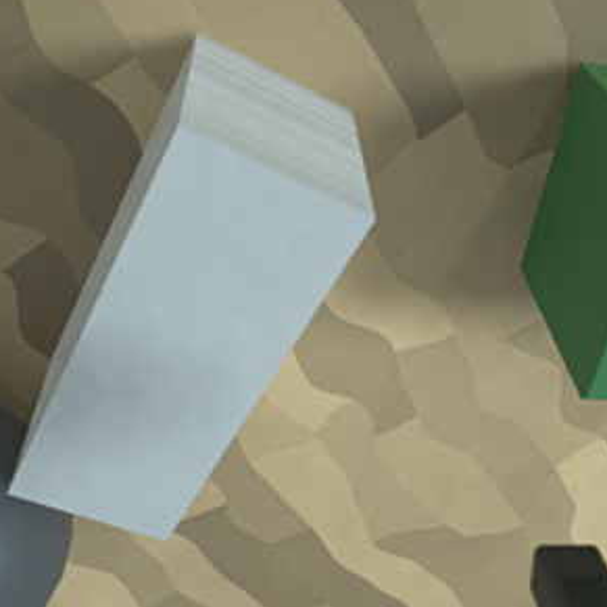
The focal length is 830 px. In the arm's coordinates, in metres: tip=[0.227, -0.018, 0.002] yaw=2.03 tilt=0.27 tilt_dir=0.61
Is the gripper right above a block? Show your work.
Block: pixel (195, 293)
Spot straight below the gripper: (237, 338)
Error right in the picture ≈ -0.007 m
Error up in the picture ≈ 0.010 m
Picture right, in the arm's axes = (cos(yaw), sin(yaw)) = (cos(2.03), sin(2.03)) = (-0.443, 0.896)
Picture up, in the arm's axes = (-sin(yaw), cos(yaw)) = (-0.896, -0.443)
Move = error right * picture right + error up * picture up = -0.007 * (-0.443, 0.896) + 0.010 * (-0.896, -0.443) = (-0.006, -0.011) m
Goal = tip + move = (0.227, -0.018) + (-0.006, -0.011) = (0.221, -0.029) m
Distance to move = sqrt((-0.006)^2 + (-0.011)^2) = 0.013 m
Lined up (within 0.02 m)? 0.013 < 0.02, so yes
